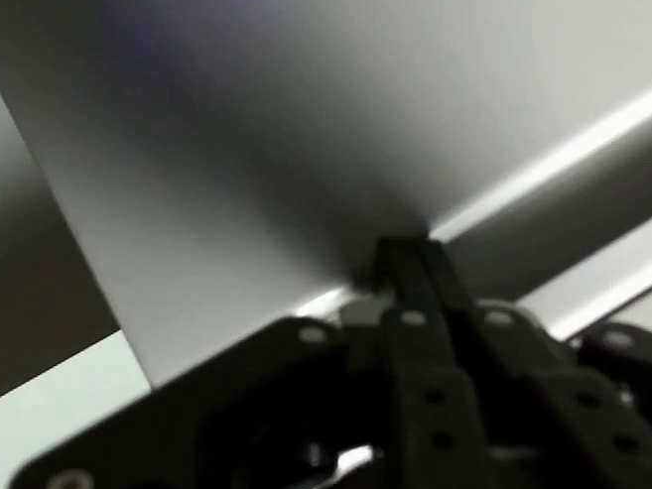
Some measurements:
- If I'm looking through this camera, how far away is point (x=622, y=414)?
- The range from the camera to point (x=622, y=414) is 9.8 centimeters.
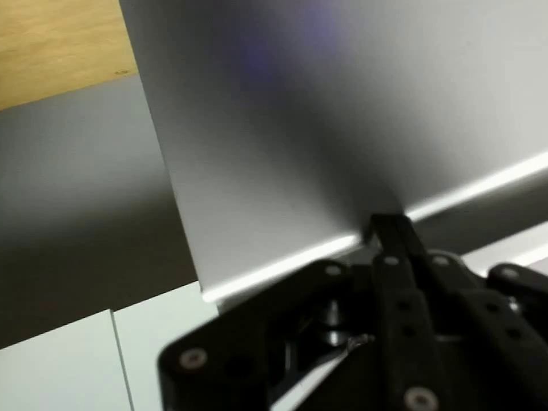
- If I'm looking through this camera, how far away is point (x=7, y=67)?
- The range from the camera to point (x=7, y=67) is 92.2 centimeters.
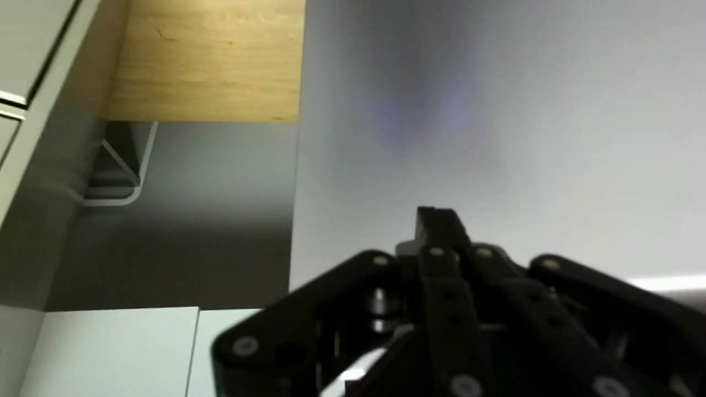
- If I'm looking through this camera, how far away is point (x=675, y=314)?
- The range from the camera to point (x=675, y=314) is 9.8 centimeters.
